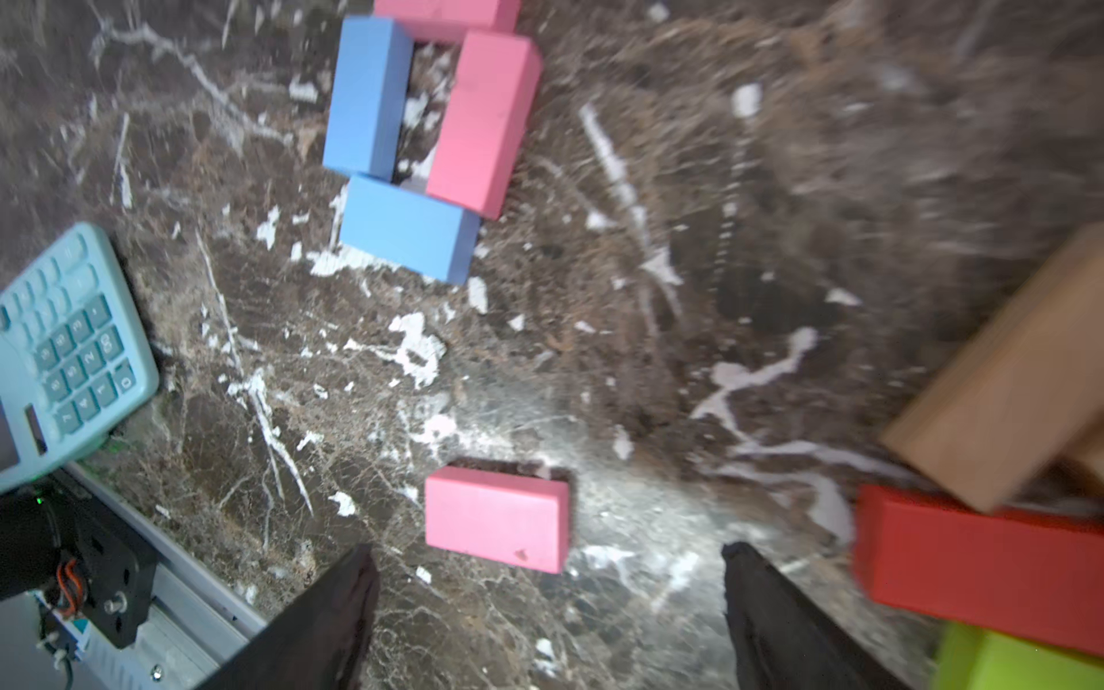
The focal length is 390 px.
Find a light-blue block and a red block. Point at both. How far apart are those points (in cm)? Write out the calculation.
Light-blue block: pixel (377, 46), depth ≈ 16.4 cm
Red block: pixel (1006, 571), depth ≈ 10.5 cm
Difference across the image ≈ 26.3 cm
Depth difference = 16.4 - 10.5 = 5.9 cm
Distance = √(difference across the image² + depth difference²) = √(26.3² + 5.9²) = 27.0 cm
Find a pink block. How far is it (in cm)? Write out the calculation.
Location: (496, 516)
Edge pixels: (426, 508), (568, 529)
Span in the image = √((568 - 426)² + (529 - 508)²) = 144 px
Actual span ≈ 6.2 cm
Depth = focal length · actual span / span in the image = 390 · 6.2 / 144 = 16.8 cm
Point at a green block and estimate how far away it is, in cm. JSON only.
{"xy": [986, 659], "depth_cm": 10.8}
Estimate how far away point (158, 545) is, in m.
0.257
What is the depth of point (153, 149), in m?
0.242
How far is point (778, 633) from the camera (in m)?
0.073
